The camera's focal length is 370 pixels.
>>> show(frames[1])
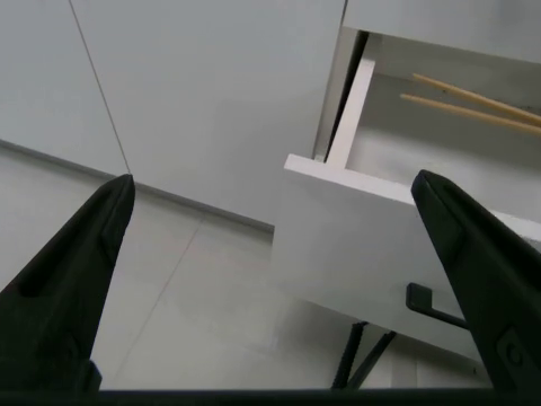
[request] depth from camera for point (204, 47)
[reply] 491 mm
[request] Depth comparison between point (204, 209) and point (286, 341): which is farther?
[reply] Point (204, 209)
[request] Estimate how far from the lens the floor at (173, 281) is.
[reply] 794 mm
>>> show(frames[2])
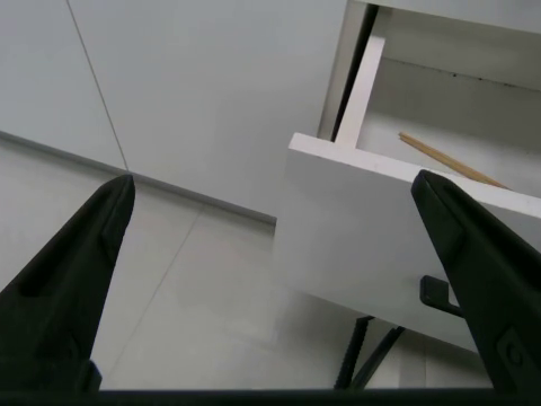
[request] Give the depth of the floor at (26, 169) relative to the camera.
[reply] 909 mm
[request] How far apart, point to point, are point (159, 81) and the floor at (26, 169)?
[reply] 597 mm
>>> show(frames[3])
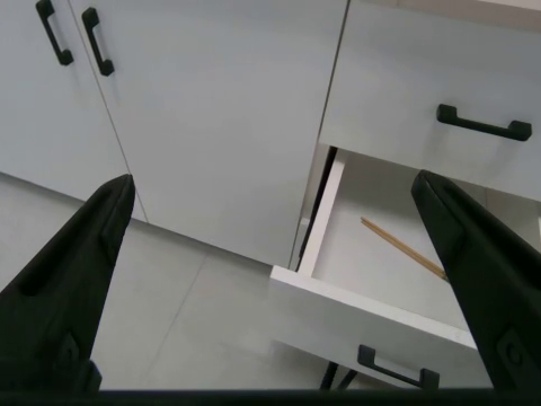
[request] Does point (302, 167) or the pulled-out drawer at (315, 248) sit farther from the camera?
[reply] Point (302, 167)
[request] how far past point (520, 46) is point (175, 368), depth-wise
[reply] 472 mm
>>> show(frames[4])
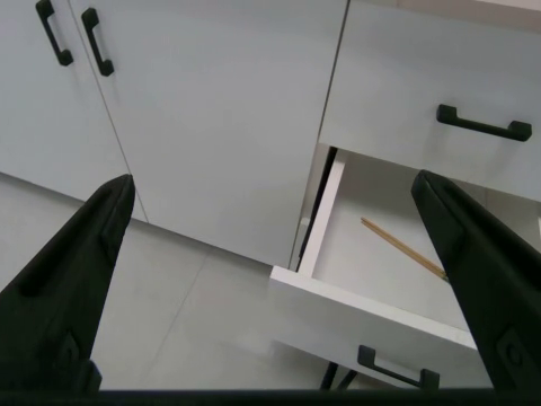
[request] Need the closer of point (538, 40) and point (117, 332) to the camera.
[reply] Point (538, 40)
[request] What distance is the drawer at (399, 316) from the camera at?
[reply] 407 mm
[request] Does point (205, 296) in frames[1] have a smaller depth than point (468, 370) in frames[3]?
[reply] No
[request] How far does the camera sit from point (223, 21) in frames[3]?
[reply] 450 mm
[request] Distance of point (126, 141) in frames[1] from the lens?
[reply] 688 mm
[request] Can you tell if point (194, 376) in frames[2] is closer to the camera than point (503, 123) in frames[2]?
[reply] No
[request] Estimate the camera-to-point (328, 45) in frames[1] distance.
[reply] 442 mm
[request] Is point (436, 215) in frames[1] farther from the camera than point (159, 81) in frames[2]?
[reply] No
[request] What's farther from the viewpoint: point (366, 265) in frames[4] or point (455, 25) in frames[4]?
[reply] Point (366, 265) in frames[4]
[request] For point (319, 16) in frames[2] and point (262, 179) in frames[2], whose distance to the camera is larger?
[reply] Point (262, 179) in frames[2]
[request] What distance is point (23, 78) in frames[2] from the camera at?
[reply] 637 mm
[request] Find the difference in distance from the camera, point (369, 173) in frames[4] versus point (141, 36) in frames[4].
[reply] 247 mm
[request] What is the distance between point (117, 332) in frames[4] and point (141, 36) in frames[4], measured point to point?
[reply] 710 mm
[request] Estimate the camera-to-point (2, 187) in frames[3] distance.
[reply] 1113 mm
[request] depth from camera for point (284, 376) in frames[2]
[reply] 662 mm
